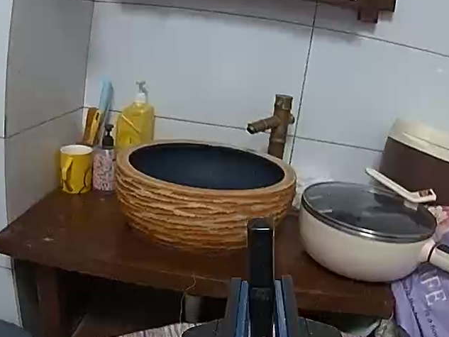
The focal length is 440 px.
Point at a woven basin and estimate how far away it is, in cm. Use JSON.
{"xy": [204, 194], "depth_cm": 74.8}
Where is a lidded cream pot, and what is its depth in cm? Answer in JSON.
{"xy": [367, 229], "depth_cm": 76.3}
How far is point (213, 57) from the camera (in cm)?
110.1
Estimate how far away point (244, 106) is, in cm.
113.8
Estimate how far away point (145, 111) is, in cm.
108.3
